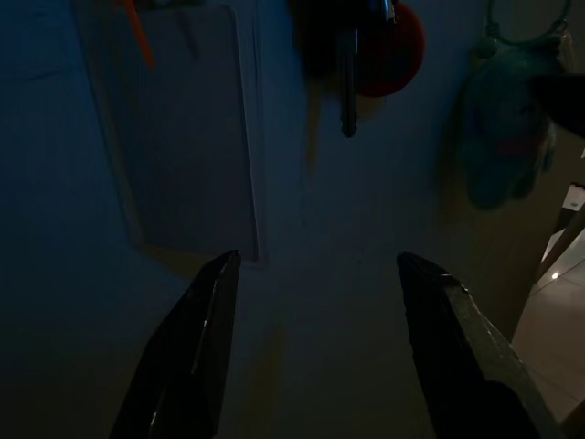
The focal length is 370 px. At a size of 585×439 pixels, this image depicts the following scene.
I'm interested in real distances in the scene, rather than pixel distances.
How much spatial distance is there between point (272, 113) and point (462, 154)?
0.158m

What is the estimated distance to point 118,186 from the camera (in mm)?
140

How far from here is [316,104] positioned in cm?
17.3

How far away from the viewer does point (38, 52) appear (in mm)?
111

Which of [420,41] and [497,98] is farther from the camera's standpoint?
[497,98]

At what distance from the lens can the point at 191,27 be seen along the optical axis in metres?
0.120

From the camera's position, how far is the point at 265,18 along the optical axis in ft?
0.451

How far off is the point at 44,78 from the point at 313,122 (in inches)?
4.28

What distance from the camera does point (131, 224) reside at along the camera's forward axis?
0.149 metres

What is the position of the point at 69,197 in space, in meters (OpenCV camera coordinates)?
(-0.082, -0.009, 0.133)

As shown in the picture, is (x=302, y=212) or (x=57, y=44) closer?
(x=57, y=44)

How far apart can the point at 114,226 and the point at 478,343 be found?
5.28 inches

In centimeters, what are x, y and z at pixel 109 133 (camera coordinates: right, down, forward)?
(-6.6, -3.1, 13.0)

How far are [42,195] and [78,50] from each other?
0.167ft

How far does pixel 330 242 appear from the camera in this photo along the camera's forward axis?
0.752 ft

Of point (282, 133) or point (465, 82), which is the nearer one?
point (282, 133)

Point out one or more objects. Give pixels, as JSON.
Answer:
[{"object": "keys", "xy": [366, 47]}]

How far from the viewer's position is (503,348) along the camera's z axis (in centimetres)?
6.7
